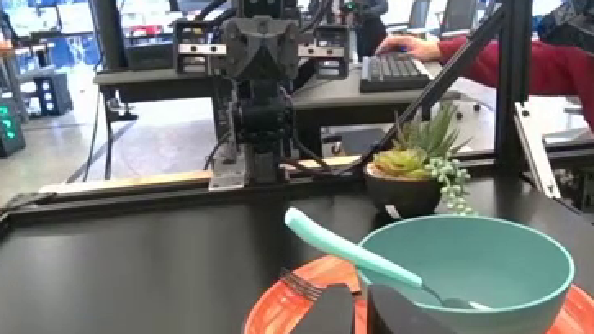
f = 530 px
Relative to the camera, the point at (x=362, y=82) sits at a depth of 111 centimeters.
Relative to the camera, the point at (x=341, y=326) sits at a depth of 8 centimeters.
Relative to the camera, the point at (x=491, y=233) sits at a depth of 42 centimeters.
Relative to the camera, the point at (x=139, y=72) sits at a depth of 116 centimeters.
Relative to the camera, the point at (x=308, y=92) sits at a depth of 114 centimeters.
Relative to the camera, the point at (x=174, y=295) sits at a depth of 51 centimeters.
